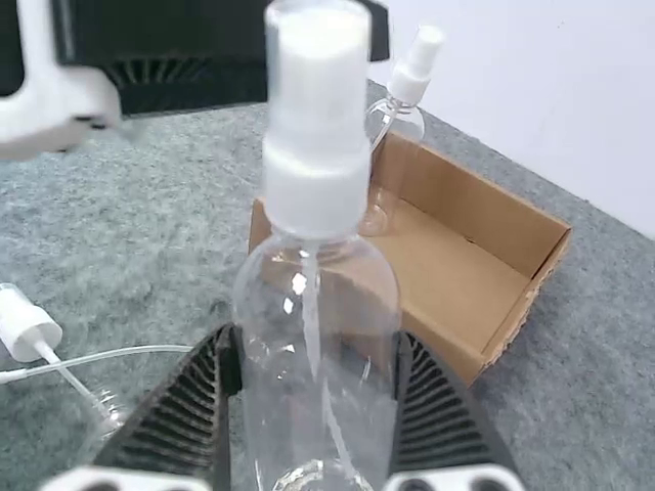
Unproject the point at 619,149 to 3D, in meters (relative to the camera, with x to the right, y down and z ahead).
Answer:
(0.253, -0.087, 0.415)

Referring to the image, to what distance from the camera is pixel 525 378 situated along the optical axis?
284 millimetres

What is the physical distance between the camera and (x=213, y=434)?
3.73 inches

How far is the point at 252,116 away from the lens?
1.384 ft

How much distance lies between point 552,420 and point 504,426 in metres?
0.033

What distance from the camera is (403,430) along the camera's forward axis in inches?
3.65

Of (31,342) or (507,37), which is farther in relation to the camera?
(507,37)

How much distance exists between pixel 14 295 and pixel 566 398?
0.320m

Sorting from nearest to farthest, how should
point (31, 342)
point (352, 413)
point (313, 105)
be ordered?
point (313, 105) → point (352, 413) → point (31, 342)

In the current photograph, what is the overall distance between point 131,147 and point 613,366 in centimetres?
37.9

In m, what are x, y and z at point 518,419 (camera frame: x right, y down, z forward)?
(0.103, 0.099, 0.264)

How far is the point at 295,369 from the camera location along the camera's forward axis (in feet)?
0.381

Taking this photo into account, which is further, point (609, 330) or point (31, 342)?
point (609, 330)

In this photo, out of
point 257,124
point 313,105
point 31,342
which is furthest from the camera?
point 257,124

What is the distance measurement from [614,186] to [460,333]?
0.827ft

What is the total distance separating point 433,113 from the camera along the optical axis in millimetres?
508

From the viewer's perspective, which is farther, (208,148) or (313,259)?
(208,148)

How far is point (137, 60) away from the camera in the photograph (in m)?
0.086

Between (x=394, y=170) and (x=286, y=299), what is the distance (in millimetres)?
247

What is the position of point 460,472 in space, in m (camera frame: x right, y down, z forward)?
(0.021, 0.038, 0.079)

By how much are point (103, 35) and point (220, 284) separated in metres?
0.214

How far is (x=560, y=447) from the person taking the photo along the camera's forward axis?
0.847 ft

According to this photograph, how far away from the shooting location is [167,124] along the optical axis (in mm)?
387
